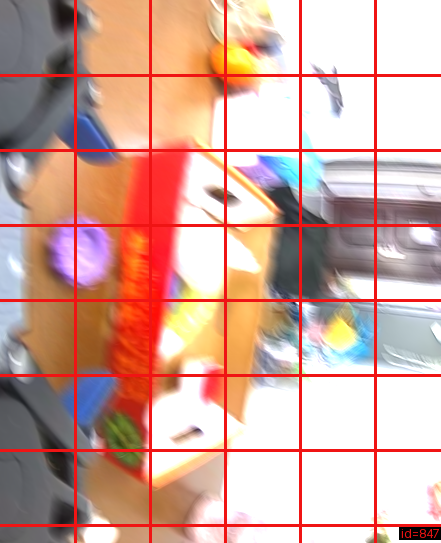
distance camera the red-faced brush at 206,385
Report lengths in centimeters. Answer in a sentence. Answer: It's 37.4 cm away.
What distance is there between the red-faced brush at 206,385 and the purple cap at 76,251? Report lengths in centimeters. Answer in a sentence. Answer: It's about 22.0 cm.
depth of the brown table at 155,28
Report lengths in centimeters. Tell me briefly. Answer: 30.4 cm from the camera.
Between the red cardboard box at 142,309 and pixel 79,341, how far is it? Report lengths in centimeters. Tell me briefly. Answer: Roughly 6.6 cm.
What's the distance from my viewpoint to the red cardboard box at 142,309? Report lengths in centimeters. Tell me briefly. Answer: 28.2 cm, roughly.
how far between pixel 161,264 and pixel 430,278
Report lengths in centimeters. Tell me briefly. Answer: About 462.3 cm apart.
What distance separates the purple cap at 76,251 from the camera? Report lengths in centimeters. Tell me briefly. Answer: Maybe 25.2 cm.
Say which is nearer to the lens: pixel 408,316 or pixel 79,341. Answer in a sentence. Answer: Pixel 79,341 is closest.
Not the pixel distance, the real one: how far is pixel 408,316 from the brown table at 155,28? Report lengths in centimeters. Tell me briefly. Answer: 294.4 cm
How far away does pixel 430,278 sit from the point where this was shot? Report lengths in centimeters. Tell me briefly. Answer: 384.1 cm from the camera.
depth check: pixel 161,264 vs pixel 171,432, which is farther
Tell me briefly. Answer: Pixel 171,432, by depth.
